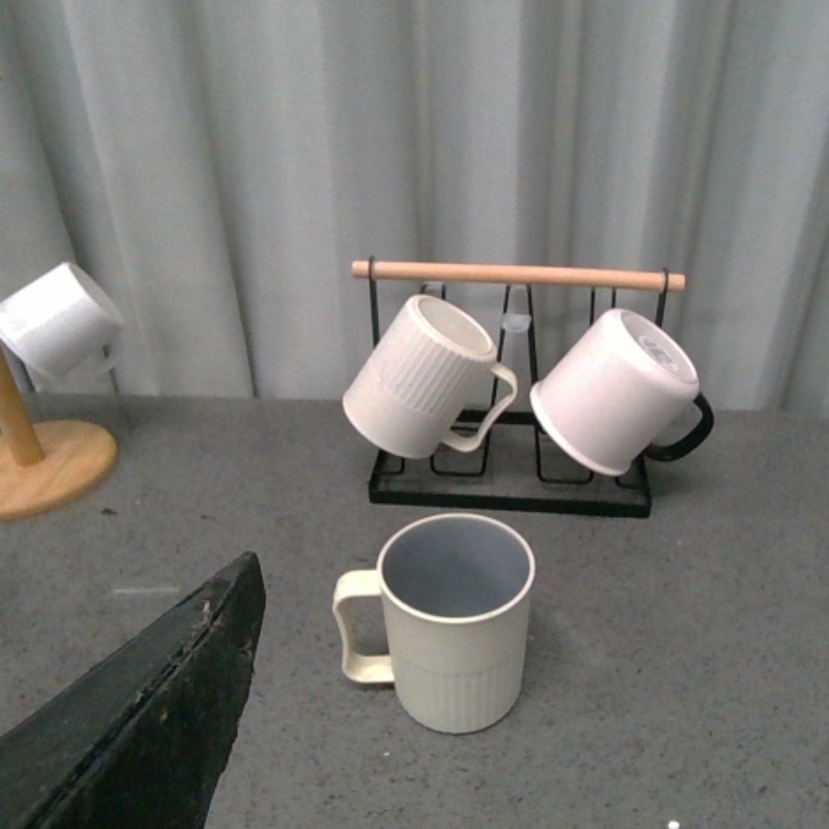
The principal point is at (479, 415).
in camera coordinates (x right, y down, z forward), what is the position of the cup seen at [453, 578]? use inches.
(-0.6, 3.9, 16.9)
